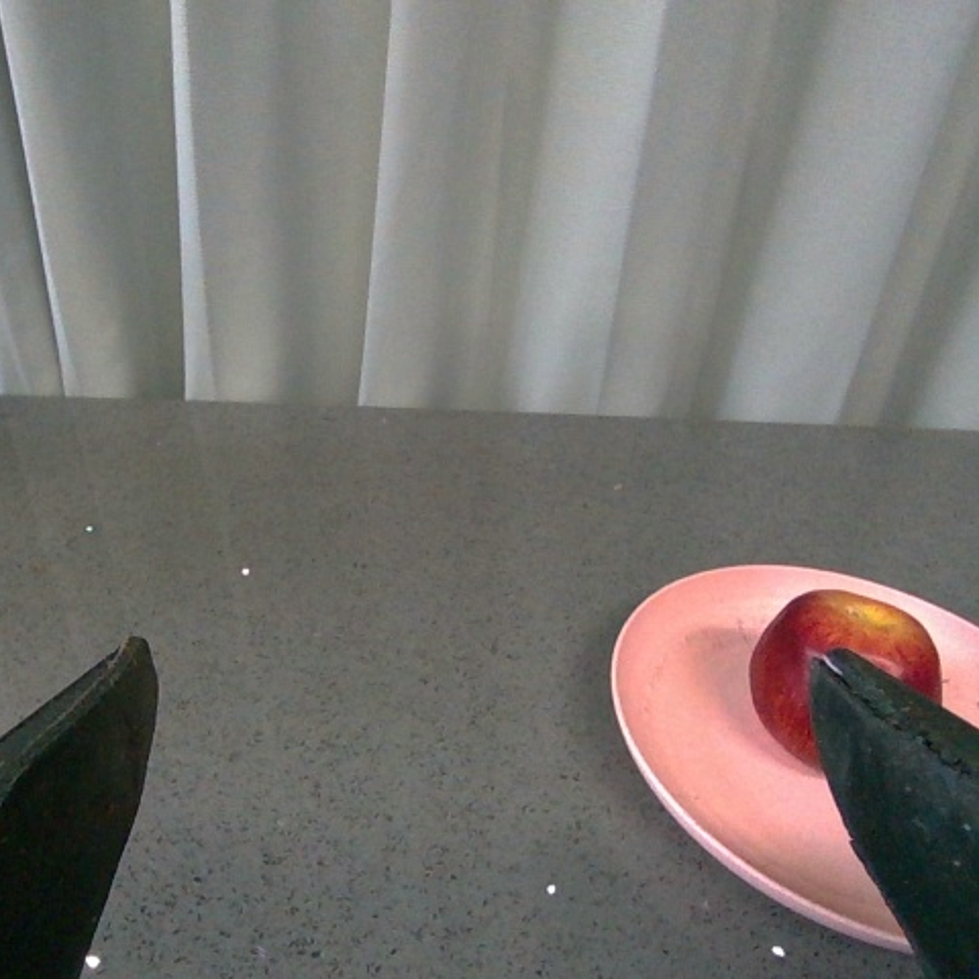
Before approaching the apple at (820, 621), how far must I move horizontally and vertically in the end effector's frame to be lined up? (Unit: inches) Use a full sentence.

Aligning the claw with the apple at (820, 621) in gripper coordinates takes 7.1 in to the right and 6.2 in down.

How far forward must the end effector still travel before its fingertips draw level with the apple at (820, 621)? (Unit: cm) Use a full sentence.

Along where the gripper points, the separation between its tips and the apple at (820, 621) is 20.9 cm.

